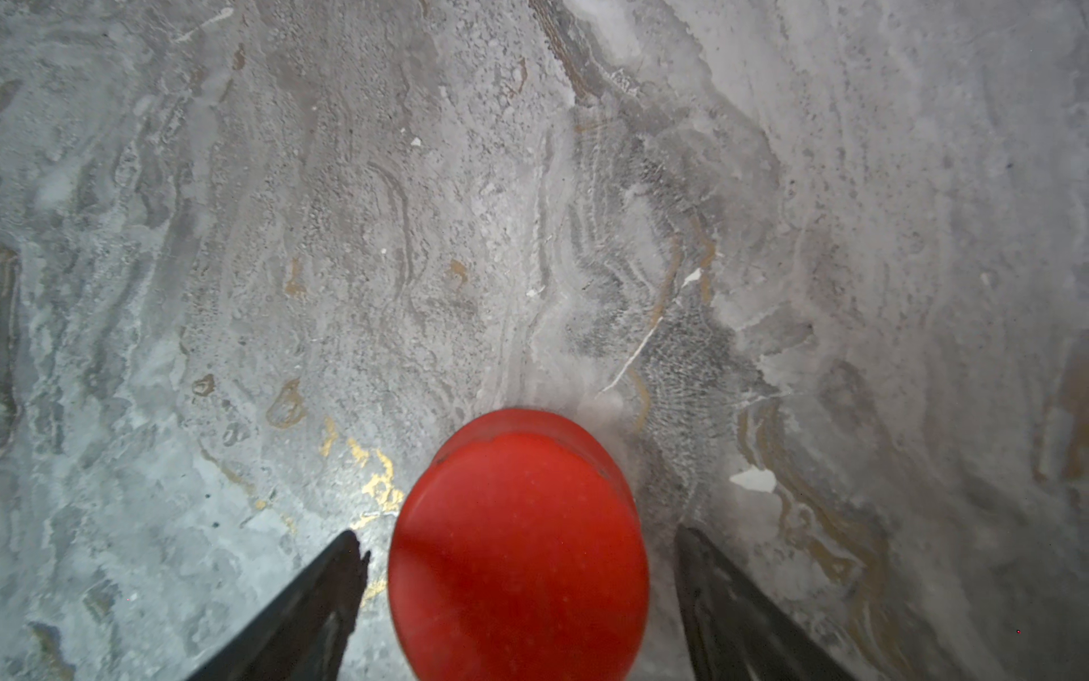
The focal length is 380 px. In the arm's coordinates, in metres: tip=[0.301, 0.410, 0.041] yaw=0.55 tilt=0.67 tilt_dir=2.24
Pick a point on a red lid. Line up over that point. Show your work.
Red lid: at (518, 548)
Spot straight below the gripper: (525, 552)
Error right in the picture ≈ -0.002 m
Error up in the picture ≈ 0.003 m
Picture right, in the arm's axes = (cos(yaw), sin(yaw)) = (cos(0.55), sin(0.55)) = (0.853, 0.523)
Picture up, in the arm's axes = (-sin(yaw), cos(yaw)) = (-0.523, 0.853)
Move = error right · picture right + error up · picture up = -0.002 · (0.853, 0.523) + 0.003 · (-0.523, 0.853) = (-0.003, 0.002) m
Target = tip + move = (0.301, 0.410) + (-0.003, 0.002) = (0.298, 0.412) m
Length of the move = √((-0.003)² + 0.002²) = 0.004 m
Already lined up (within 0.02 m)? 0.004 < 0.02, so yes
